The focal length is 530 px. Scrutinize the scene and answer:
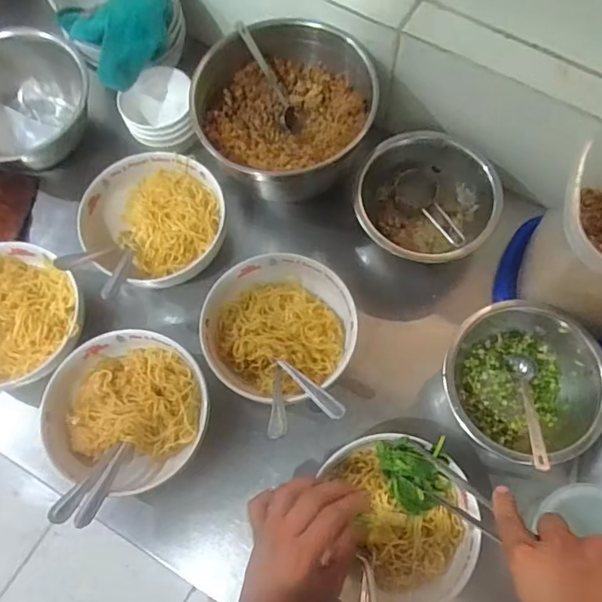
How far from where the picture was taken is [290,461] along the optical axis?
0.589m

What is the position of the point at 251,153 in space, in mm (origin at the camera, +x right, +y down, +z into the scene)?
(-58, -174, 641)

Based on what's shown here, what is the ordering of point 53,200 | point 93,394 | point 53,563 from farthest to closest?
1. point 53,563
2. point 53,200
3. point 93,394

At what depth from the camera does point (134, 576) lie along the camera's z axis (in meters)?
1.371

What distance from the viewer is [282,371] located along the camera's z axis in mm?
571

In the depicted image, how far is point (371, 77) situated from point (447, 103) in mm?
98

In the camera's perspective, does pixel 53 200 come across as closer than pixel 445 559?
No

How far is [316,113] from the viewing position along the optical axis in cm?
70.7

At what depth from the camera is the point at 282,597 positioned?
421mm

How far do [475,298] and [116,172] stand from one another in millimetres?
484

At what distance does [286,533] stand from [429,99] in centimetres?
51.6

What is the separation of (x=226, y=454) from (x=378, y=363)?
0.667 ft

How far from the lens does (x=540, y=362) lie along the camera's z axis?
0.593 m

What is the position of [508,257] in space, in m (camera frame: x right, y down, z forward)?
(0.259, -0.053, 0.651)

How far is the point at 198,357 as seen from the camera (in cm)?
57.7

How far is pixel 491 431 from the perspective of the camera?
57.7 cm

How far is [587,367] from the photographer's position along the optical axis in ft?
1.817

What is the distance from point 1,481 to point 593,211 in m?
1.643

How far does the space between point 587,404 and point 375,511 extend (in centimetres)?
26.0

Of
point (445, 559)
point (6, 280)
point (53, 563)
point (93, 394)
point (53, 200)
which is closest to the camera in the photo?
point (445, 559)

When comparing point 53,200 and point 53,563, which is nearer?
point 53,200

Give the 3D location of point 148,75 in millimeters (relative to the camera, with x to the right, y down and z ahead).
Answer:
(-189, -280, 686)

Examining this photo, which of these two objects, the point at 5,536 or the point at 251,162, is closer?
the point at 251,162
